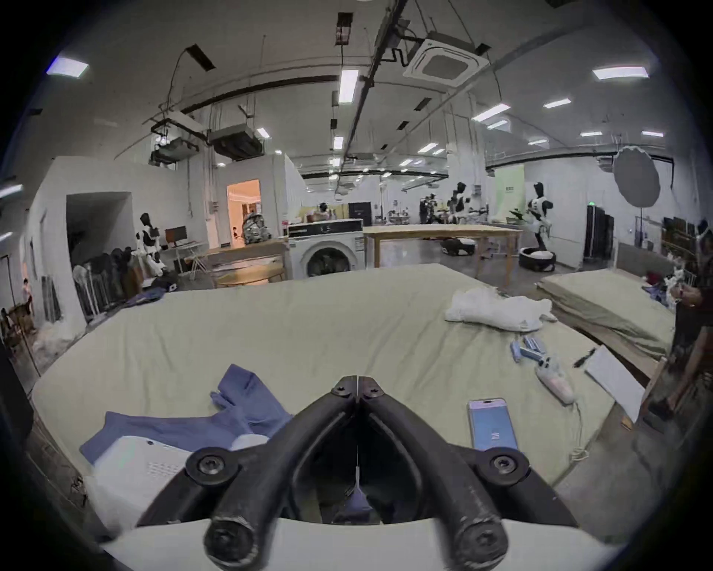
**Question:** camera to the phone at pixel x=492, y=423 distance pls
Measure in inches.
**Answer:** 9.7 in

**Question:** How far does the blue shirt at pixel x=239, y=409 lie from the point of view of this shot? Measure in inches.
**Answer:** 12.6 in

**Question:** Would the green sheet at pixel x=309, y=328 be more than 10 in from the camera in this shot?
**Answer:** yes

